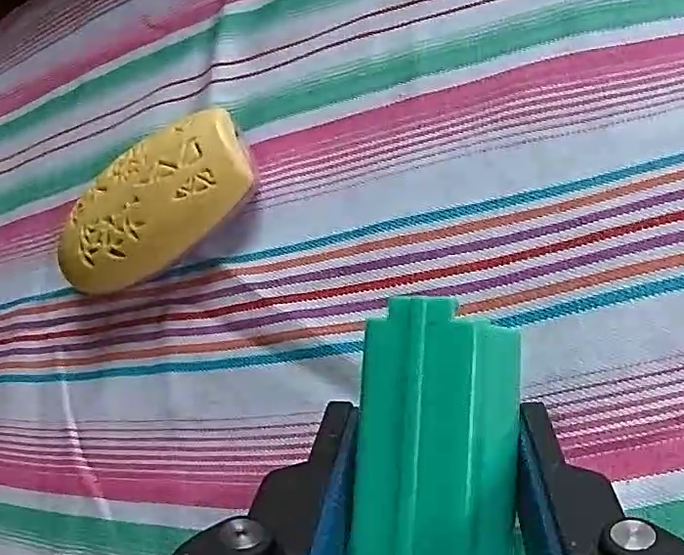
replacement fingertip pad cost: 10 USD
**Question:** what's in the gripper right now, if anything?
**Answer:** It's holding a green piece with ridged sides and a stepped top.

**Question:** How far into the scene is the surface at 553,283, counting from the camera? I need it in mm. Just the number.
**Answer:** 131

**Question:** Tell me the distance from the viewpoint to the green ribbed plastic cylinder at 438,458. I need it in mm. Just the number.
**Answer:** 96

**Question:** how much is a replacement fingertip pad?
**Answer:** 10 USD

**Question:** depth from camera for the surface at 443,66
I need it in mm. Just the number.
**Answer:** 164

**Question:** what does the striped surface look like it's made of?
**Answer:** It looks like woven fabric.

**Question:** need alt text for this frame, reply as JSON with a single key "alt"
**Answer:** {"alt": "Wrist camera view of a gripper holding a green ridged piece over a striped cloth, with a yellow carved object lying nearby"}

